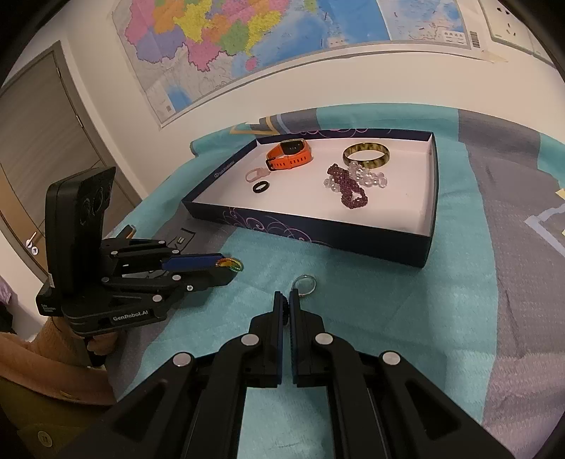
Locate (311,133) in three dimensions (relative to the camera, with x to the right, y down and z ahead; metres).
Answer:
(0.042, -0.169, 0.297)

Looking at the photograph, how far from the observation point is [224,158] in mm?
448

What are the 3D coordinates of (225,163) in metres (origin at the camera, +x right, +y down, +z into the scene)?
(-0.095, -0.131, 0.326)

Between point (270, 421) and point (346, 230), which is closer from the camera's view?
point (270, 421)

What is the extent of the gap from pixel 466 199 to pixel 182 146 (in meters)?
0.808

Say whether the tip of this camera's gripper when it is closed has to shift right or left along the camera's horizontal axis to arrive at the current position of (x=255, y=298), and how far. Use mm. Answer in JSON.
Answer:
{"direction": "left", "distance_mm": 24}

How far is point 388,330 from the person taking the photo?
11.3 centimetres

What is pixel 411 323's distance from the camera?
0.110m

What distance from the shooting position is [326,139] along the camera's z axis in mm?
291

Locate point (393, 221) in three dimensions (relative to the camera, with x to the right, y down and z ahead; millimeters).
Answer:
(93, -20, 168)

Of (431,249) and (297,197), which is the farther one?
(297,197)

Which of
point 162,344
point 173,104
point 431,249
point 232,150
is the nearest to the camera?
point 431,249

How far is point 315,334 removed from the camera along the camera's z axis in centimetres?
8.3

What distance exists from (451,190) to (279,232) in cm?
18.1

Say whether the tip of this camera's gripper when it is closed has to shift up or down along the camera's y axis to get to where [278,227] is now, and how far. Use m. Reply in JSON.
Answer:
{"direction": "up", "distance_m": 0.051}

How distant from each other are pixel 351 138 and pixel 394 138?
6.2cm

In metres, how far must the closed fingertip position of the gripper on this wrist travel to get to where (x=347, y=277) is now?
0.051

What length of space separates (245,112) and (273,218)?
394 mm

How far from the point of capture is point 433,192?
0.515 ft

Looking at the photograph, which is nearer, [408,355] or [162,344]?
[408,355]

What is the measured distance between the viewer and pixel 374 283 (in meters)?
0.139

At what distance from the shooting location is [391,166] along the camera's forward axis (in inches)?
8.66

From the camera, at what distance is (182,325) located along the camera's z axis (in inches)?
6.68

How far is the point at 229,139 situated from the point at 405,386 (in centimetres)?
57.4

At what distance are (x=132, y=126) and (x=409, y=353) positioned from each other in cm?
118.4

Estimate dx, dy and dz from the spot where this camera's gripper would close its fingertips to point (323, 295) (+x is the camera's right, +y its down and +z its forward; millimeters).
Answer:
(27, -1, 18)

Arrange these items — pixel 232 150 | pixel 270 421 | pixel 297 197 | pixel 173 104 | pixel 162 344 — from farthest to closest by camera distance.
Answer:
pixel 173 104 → pixel 232 150 → pixel 297 197 → pixel 162 344 → pixel 270 421
